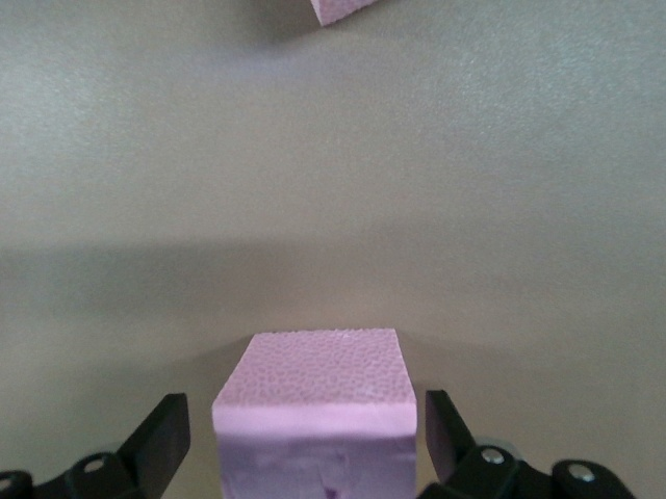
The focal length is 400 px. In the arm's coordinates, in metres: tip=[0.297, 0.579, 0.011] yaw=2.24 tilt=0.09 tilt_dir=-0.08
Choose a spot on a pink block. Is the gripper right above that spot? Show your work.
Pink block: at (315, 405)
Where the gripper would land: (308, 397)
Gap right in the picture ~ 0.007 m
Gap up in the picture ~ 0.022 m
Picture right, in the arm's axes = (cos(yaw), sin(yaw)) = (cos(2.24), sin(2.24)) = (-0.620, 0.784)
Picture up, in the arm's axes = (-sin(yaw), cos(yaw)) = (-0.784, -0.620)
Move = gap right * picture right + gap up * picture up = 0.007 * (-0.620, 0.784) + 0.022 * (-0.784, -0.620) = (-0.022, -0.008) m
New position = tip + move = (0.297, 0.579) + (-0.022, -0.008) = (0.275, 0.571) m
Distance to move = sqrt((-0.022)**2 + (-0.008)**2) = 0.023 m
Lined up (within 0.02 m)? 0.023 >= 0.02, so no
